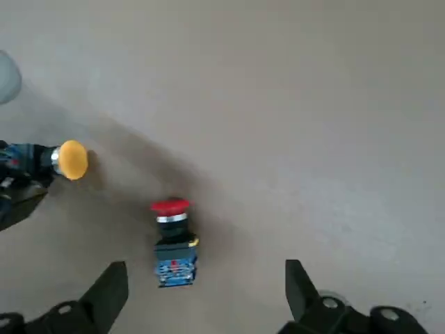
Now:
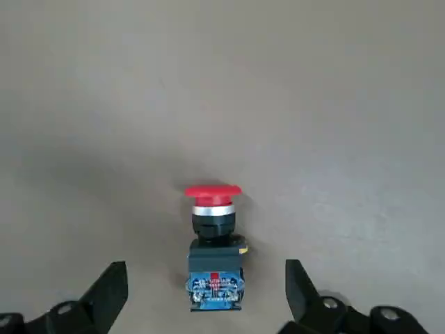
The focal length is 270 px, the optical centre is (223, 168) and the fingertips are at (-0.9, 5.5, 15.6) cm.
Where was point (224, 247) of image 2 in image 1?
[180, 243]
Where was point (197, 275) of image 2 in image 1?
[161, 263]
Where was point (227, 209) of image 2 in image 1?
[182, 216]
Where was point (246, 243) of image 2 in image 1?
[196, 238]
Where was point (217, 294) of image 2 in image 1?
[176, 275]
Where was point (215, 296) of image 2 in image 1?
[175, 276]
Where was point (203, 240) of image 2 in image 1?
[165, 239]
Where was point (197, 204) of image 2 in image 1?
[159, 215]
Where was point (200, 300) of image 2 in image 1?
[165, 280]
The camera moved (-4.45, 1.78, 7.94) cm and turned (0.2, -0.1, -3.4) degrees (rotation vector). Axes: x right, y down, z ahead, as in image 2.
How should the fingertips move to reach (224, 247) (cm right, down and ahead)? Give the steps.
Same point in image 1: (180, 243)
Lens distortion: small
With the camera's turn undone = (180, 243) rotated by (-0.2, 0.1, 3.4) degrees = (176, 241)
Parallax in x = 176 - 224 = -48 px
Pixels from centre = 176 - 223 = -47 px
Depth = (focal length * move right - pixels from centre * move ahead) / parallax = (270 * (-4.45) - (-47) * 7.94) / (-48) = (-1201.5 - (-373.18)) / (-48) = -828.32 / (-48) = 17.3 cm
Right of the camera = (x - centre x) * depth / focal length = (224 - 223) * 17.3 / 270 = 0.1 cm
Down from the camera = (y - centre y) * depth / focal length = (247 - 168) * 17.3 / 270 = 5.1 cm
Offset = (right, down, depth) - fingertips = (0.1, 5.1, 17.3) - (-0.9, 5.5, 15.6) = (1.0, -0.4, 1.7) cm
Between the fingers? no
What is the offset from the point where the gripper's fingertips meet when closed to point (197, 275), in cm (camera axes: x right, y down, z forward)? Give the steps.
Same point in image 1: (161, 263)
Lens distortion: small
With the camera's turn undone = (161, 263) rotated by (-0.2, 0.1, 3.4) degrees = (156, 260)
Parallax in x = 156 - 197 = -41 px
Pixels from centre = 156 - 223 = -67 px
Depth = (focal length * move right - pixels from centre * move ahead) / parallax = (270 * (-4.45) - (-67) * 7.94) / (-41) = (-1201.5 - (-531.98)) / (-41) = -669.52 / (-41) = 16.3 cm
Right of the camera = (x - centre x) * depth / focal length = (197 - 223) * 16.3 / 270 = -1.6 cm
Down from the camera = (y - centre y) * depth / focal length = (275 - 168) * 16.3 / 270 = 6.5 cm
Offset = (right, down, depth) - fingertips = (-1.6, 6.5, 16.3) - (-0.9, 5.5, 15.6) = (-0.7, 1.0, 0.7) cm
Between the fingers? maybe
